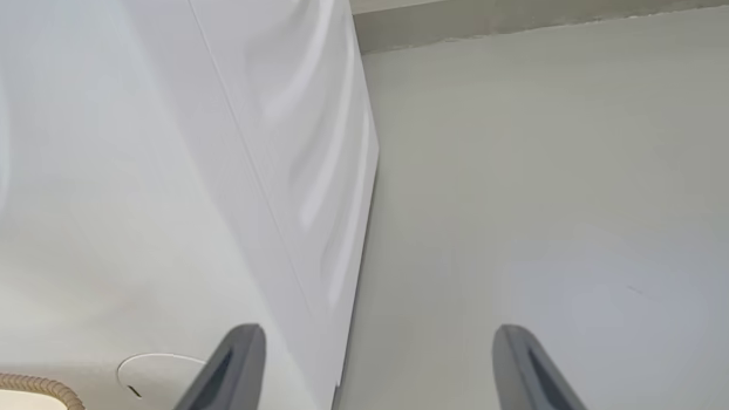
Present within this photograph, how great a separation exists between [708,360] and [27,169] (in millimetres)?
485

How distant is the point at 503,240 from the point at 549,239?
4.5cm

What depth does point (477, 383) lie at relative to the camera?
46.6 cm

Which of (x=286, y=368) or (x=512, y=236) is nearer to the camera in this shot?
(x=286, y=368)

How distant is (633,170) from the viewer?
63.9 cm

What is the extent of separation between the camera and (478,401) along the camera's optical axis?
17.80 inches

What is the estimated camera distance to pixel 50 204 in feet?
1.024

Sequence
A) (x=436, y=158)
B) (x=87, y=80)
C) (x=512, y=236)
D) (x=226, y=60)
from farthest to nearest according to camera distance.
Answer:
(x=436, y=158) → (x=512, y=236) → (x=226, y=60) → (x=87, y=80)

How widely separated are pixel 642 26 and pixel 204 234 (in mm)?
828

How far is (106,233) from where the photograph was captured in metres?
0.322

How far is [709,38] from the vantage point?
2.712ft

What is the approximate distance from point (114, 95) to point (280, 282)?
0.506ft

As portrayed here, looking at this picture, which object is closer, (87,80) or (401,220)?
(87,80)

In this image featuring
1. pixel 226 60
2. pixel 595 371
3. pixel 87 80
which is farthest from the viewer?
pixel 595 371

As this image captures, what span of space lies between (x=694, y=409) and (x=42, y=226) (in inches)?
17.90

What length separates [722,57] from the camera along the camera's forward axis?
2.555 feet

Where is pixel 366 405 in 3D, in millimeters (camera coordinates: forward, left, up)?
(470, -1, -167)

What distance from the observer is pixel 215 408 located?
79 mm

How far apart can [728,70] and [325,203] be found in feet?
1.963

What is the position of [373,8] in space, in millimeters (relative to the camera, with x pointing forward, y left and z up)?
(967, -14, 319)

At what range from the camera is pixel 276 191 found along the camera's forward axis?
368 millimetres

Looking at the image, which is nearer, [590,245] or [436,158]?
[590,245]

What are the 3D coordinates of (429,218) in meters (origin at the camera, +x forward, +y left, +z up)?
(0.645, -0.072, -0.016)
